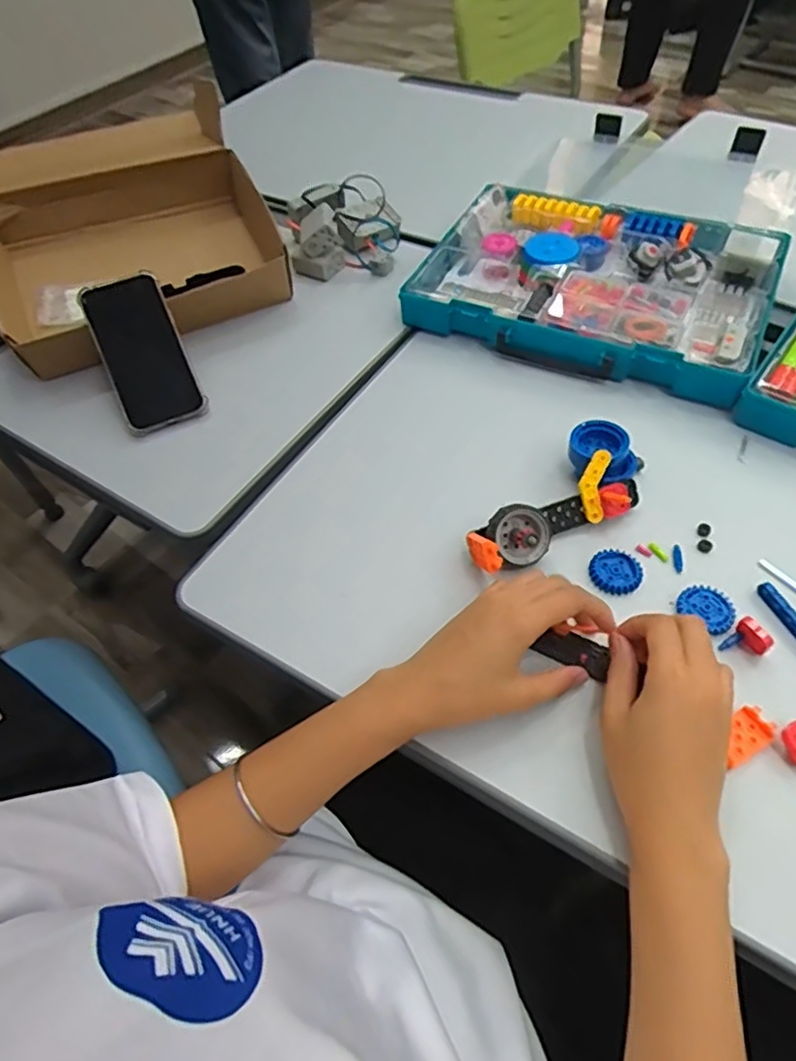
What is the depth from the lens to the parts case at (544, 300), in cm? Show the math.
Opposite edges: (434, 246), (768, 324)
Physical span across the line of sight ≈ 38.4 cm
Apparent span = sqrt((768 - 434)^2 + (324 - 246)^2) = 343 px
Focal length ≈ 620 px
Depth = focal length * physical span / apparent span = 620 * 38.4 / 343 = 69.4 cm
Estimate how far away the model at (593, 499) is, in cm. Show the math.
Opposite edges: (628, 433), (488, 573)
Physical span across the line of sight ≈ 16.3 cm
Apparent span = sqrt((628 - 488)^2 + (573 - 433)^2) = 198 px
Depth = focal length * physical span / apparent span = 620 * 16.3 / 198 = 51.0 cm
